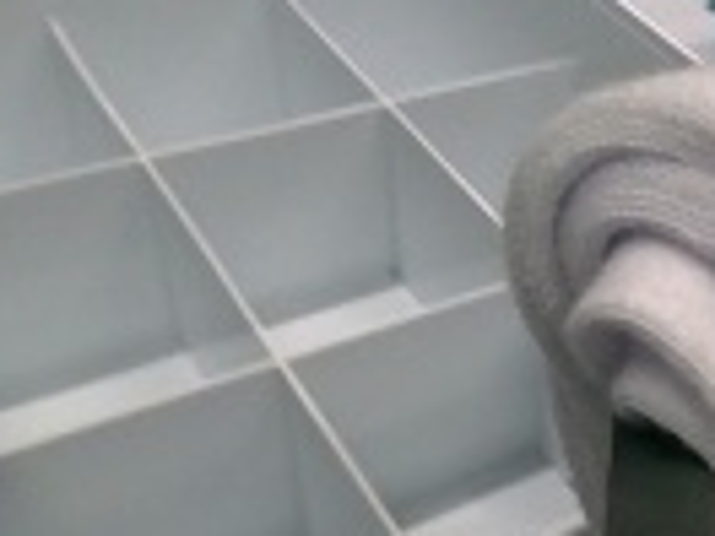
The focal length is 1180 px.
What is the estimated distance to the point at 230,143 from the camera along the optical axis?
0.30m

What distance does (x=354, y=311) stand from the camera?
1.100 feet

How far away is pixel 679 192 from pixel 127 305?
0.774ft

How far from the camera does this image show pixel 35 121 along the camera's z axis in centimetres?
36.2

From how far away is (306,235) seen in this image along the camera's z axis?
0.33 meters

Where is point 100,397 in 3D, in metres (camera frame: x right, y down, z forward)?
(-0.061, 0.033, 0.311)

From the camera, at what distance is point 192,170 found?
0.995ft

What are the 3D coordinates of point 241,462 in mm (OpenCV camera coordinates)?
(-22, 39, 246)

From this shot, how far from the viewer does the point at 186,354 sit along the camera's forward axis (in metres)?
0.32

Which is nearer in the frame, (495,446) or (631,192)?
(631,192)

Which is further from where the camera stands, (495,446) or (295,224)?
(295,224)

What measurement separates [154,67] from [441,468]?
0.16 metres

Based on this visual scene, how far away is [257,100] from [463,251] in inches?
4.48

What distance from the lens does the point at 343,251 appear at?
0.33m

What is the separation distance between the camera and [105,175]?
0.29 meters

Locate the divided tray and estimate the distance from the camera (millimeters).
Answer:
(138, 224), 302 millimeters

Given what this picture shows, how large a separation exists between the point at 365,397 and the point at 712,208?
0.17m
